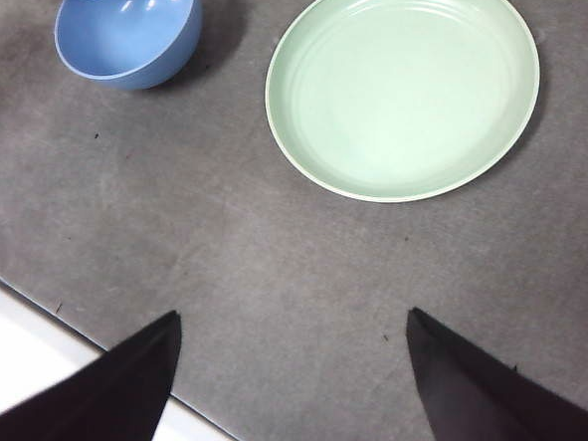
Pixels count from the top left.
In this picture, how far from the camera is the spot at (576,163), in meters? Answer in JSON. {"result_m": 0.316}
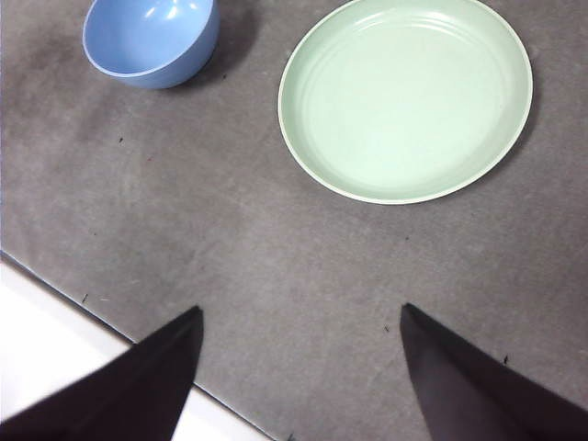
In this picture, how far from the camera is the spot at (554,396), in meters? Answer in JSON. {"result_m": 0.075}
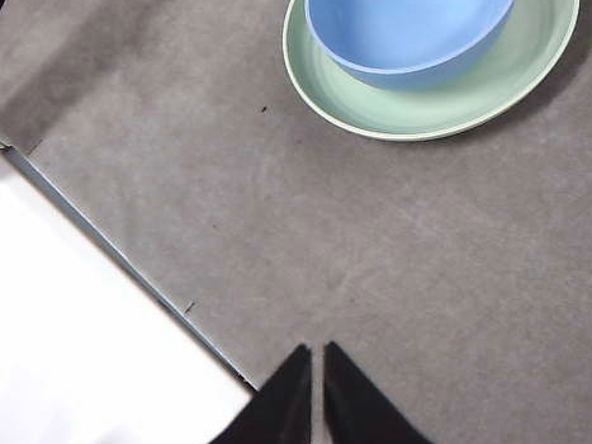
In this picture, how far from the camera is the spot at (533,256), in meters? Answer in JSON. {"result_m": 0.330}
